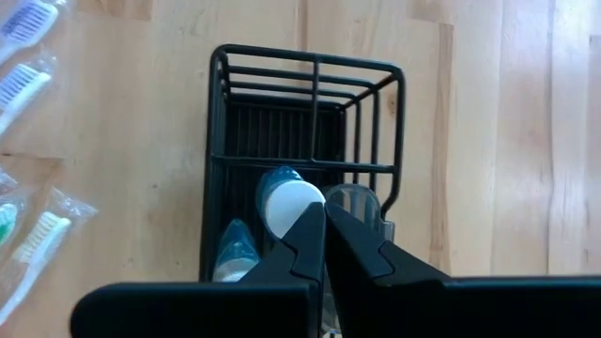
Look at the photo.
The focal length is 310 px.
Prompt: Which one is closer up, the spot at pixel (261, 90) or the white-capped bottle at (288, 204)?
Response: white-capped bottle at (288, 204)

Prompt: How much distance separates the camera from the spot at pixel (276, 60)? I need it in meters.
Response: 0.212

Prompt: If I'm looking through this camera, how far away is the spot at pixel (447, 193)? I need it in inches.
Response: 9.3

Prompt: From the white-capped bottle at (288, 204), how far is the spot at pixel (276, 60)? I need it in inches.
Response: 5.4

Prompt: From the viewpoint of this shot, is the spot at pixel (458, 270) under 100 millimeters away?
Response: No.

